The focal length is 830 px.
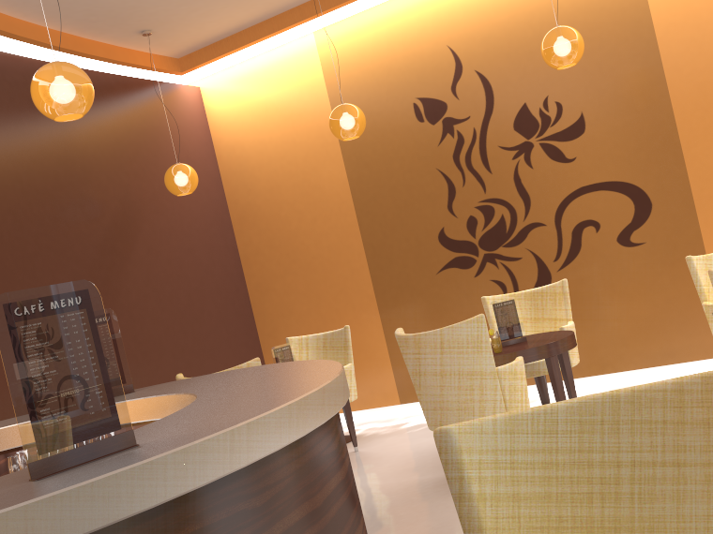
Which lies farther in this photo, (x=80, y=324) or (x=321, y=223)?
(x=321, y=223)

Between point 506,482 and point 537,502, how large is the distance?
9 cm

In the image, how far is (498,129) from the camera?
7.40m

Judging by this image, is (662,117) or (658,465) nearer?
(658,465)

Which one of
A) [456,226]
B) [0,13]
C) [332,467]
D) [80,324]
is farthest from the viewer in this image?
[456,226]

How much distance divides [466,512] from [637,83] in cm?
581

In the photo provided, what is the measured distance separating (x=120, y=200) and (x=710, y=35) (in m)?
5.20

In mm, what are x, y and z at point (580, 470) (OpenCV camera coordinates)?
(507, 463, 1856)

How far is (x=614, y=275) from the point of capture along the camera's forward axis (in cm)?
700

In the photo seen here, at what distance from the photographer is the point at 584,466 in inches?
73.1

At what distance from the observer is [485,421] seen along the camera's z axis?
1.83 metres

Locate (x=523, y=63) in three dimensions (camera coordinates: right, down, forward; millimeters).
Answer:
(1460, -1777, 7229)

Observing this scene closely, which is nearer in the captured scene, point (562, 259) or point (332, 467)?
point (332, 467)

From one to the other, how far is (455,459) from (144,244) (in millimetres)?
6454

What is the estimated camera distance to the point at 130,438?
2.00 metres

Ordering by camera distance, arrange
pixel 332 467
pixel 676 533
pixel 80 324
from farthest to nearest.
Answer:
pixel 332 467, pixel 80 324, pixel 676 533

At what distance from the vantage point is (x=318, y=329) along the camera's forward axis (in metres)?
8.58

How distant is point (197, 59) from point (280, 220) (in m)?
1.80

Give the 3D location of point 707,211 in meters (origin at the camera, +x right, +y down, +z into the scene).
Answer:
(2.83, -0.45, 6.58)

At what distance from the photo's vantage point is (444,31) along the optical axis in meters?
7.57

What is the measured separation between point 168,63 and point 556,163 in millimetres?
3980

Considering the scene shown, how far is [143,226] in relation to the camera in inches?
309

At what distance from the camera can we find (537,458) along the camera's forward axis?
1.85 m
